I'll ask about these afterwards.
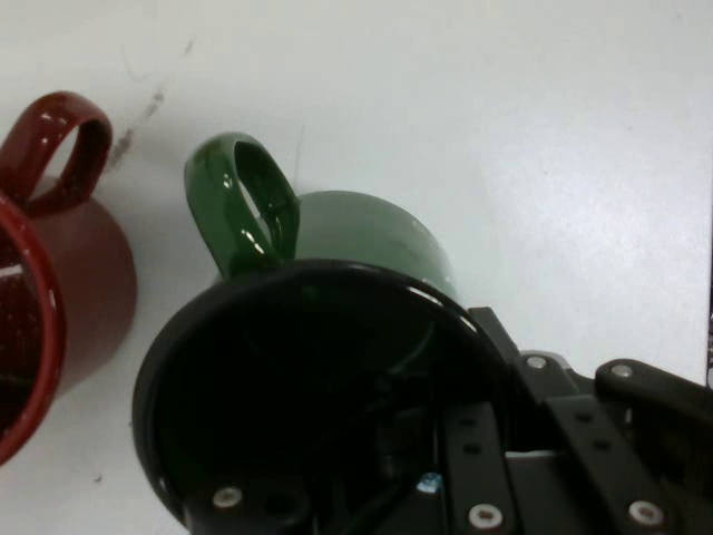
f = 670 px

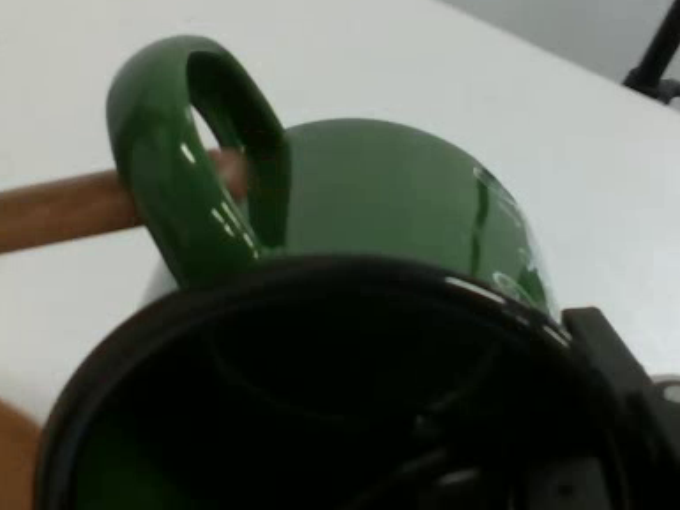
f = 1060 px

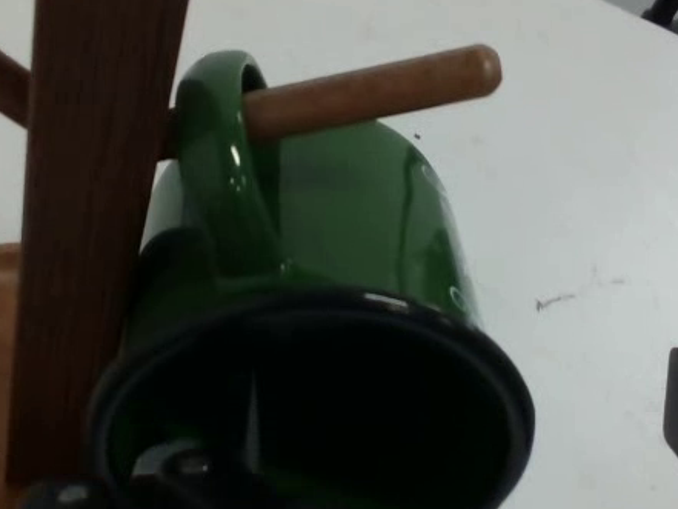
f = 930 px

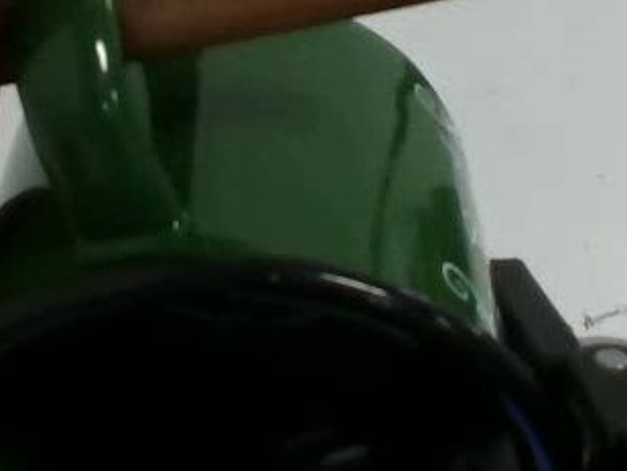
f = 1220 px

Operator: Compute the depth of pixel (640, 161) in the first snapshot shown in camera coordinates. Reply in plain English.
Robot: It's about 0.279 metres away.
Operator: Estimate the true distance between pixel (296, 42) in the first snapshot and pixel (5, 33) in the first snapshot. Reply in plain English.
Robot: They're about 0.114 metres apart.
